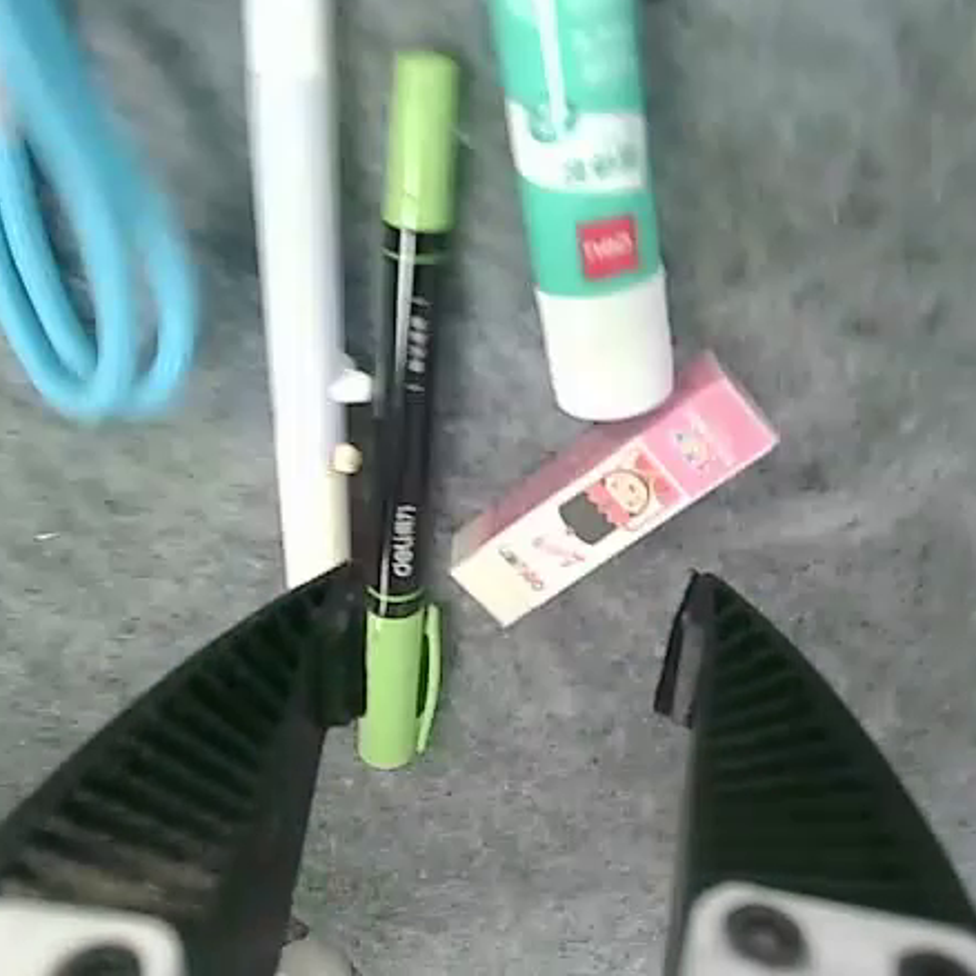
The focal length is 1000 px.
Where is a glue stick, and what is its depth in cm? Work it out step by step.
Pixel: (579, 154)
Endpoints: (516, 168), (648, 155)
Apparent size = √((648 - 516)² + (168 - 155)²) = 133 px
Real size ≈ 1.9 cm
Distance = focal length × real size / apparent size = 1000 × 1.9 / 133 = 14.3 cm
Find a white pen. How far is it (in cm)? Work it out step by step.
Pixel: (301, 265)
Endpoints: (260, 272), (342, 265)
Apparent size = √((342 - 260)² + (272 - 265)²) = 82 px
Real size ≈ 1.3 cm
Distance = focal length × real size / apparent size = 1000 × 1.3 / 82 = 15.9 cm
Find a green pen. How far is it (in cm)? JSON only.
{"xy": [399, 421], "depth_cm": 17.1}
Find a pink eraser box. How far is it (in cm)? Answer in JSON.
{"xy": [614, 490], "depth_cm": 17.0}
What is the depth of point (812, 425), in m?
0.177
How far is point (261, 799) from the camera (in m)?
0.090
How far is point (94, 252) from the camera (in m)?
0.160
